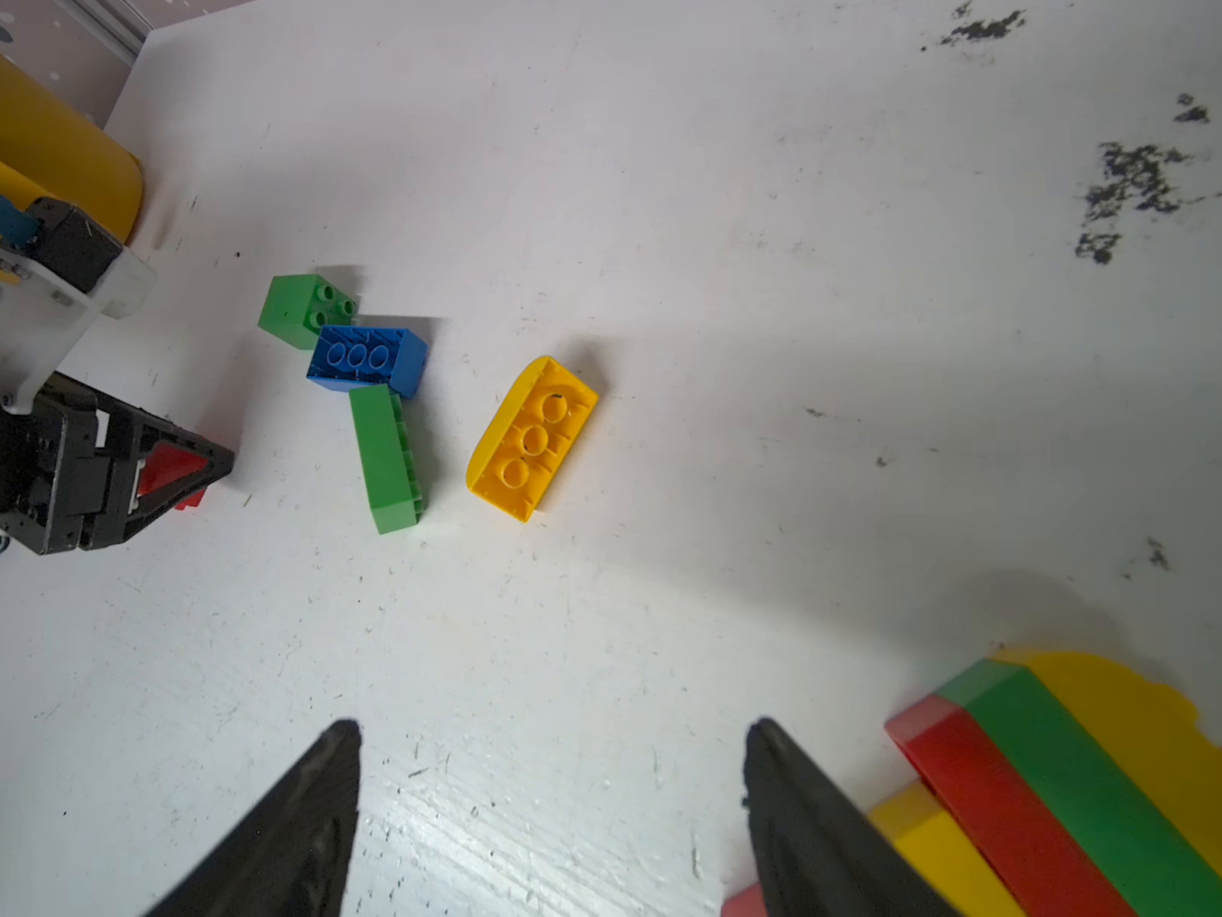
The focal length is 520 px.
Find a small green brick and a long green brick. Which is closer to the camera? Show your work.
Small green brick: at (396, 501), depth: about 23.9 cm
Long green brick: at (1134, 845), depth: about 12.4 cm
Depths: 12.4 < 23.9
Answer: long green brick
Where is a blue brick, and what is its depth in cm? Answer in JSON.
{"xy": [360, 358], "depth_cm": 29.5}
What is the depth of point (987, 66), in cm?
21.7
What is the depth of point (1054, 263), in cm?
19.0
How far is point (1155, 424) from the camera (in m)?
0.17
